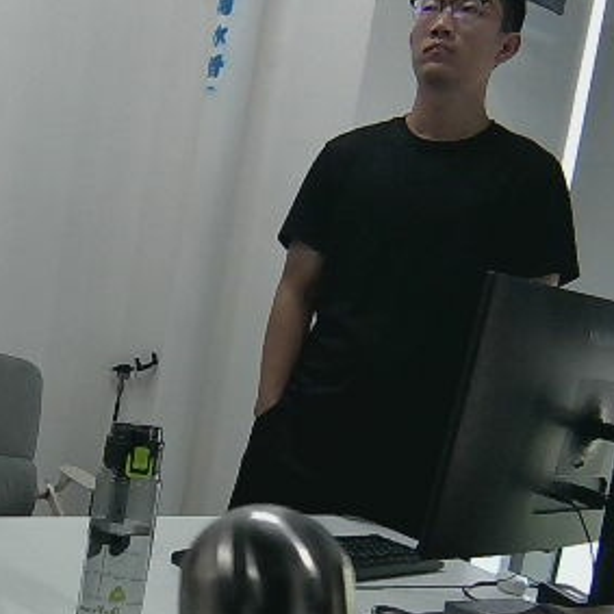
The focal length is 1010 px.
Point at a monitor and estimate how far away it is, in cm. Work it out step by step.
Location: (539, 469)
Edges: (521, 551), (585, 294)
Size in the image = √((585 - 521)² + (551 - 294)²) = 265 px
Actual size ≈ 31.6 cm
Distance from the camera = focal length × actual size / size in the image = 1010 × 31.6 / 265 = 120.4 cm
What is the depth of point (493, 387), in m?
1.103
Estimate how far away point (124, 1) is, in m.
2.696
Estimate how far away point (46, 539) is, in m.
1.417
